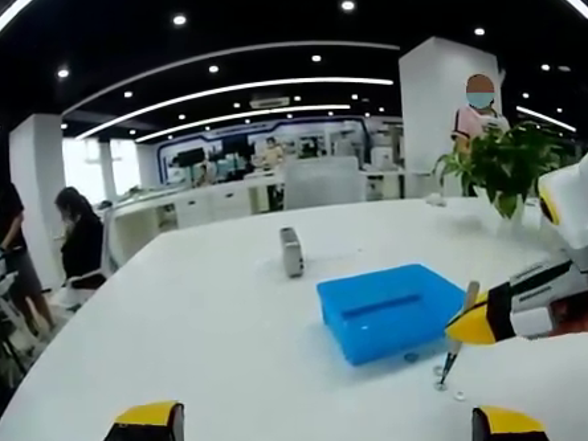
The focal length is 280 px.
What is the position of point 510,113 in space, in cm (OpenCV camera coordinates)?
(302.4, -177.2, 299.9)

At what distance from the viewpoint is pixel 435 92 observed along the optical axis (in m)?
2.724

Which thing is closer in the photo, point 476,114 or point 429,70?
point 476,114

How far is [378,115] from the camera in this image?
5.058 m

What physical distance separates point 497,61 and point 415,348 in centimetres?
410.0

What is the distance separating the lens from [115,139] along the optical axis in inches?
187.99

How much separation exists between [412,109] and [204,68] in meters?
2.933

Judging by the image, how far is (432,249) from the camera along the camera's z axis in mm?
588

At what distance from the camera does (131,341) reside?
373mm

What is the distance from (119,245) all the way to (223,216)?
1.285m

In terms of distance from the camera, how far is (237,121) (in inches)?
201.94

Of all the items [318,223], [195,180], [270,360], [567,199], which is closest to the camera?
[567,199]

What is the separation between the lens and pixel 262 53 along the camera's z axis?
3.468 m

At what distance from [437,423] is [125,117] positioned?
5.303 metres

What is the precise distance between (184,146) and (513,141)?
18.592 ft

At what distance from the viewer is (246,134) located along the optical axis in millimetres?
5159

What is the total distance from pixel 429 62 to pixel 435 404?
3532mm

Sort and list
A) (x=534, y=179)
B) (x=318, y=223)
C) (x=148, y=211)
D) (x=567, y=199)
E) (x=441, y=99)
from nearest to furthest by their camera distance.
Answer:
(x=567, y=199)
(x=534, y=179)
(x=318, y=223)
(x=441, y=99)
(x=148, y=211)

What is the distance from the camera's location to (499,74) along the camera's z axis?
264.2 cm

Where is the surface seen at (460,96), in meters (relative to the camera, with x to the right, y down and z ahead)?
(1.776, -1.509, 2.550)

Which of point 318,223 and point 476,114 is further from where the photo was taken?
point 476,114

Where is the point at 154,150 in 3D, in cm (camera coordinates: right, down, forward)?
(-307.0, -164.0, 550.7)
